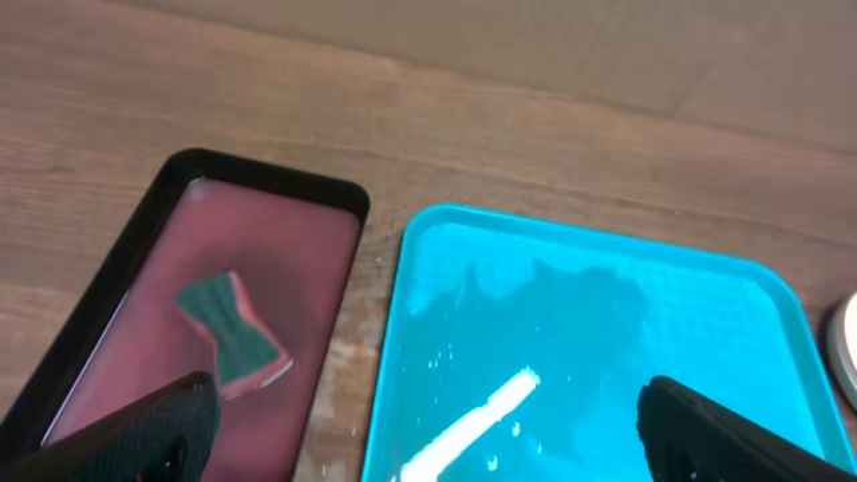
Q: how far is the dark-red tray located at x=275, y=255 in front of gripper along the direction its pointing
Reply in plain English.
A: Counting only the direction the gripper points, the dark-red tray located at x=275, y=255 is ahead of the jaw tips by 279 mm.
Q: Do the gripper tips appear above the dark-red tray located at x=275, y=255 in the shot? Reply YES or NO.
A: NO.
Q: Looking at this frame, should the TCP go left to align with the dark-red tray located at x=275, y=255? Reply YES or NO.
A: YES
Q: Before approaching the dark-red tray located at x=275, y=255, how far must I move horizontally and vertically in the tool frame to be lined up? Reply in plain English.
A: The sideways and vertical offset from the gripper's axis to the dark-red tray located at x=275, y=255 is 141 mm left and 112 mm down.
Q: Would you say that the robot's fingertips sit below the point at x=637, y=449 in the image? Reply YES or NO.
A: NO.
